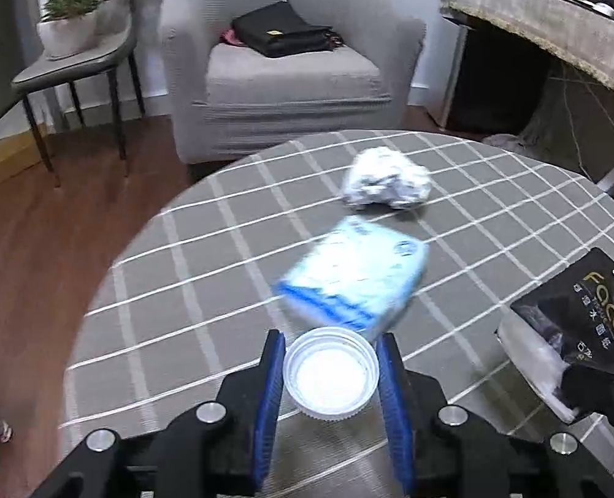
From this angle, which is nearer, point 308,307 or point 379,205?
point 308,307

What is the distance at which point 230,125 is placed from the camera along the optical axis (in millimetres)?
967

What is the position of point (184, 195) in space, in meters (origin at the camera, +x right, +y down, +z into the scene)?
(-0.091, -0.039, 0.267)

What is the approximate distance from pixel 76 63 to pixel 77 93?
0.58 meters

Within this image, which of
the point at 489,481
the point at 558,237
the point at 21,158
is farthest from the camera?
the point at 21,158

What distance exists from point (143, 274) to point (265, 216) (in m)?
0.09

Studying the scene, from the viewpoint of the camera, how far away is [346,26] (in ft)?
3.57

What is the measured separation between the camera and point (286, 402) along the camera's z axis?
166 mm

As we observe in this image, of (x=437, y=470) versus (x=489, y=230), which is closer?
(x=437, y=470)

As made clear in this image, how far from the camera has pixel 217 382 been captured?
0.17m

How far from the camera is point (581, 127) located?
1.17 meters

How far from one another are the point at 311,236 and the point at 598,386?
0.616 ft

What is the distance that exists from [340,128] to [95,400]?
3.260 feet

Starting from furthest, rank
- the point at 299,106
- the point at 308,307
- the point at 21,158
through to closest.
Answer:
the point at 21,158
the point at 299,106
the point at 308,307

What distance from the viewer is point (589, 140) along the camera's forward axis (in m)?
1.14

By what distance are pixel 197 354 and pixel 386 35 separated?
100.2 centimetres

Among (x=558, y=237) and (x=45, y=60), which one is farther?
(x=45, y=60)

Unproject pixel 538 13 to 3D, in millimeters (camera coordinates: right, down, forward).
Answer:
(695, -727, 824)

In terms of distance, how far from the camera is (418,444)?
0.231 ft

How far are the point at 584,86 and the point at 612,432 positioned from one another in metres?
1.54

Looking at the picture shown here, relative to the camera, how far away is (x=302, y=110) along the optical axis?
0.97 m

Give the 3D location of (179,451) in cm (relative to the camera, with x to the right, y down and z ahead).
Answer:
(-2.6, 4.1, 6.6)

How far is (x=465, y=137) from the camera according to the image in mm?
1458
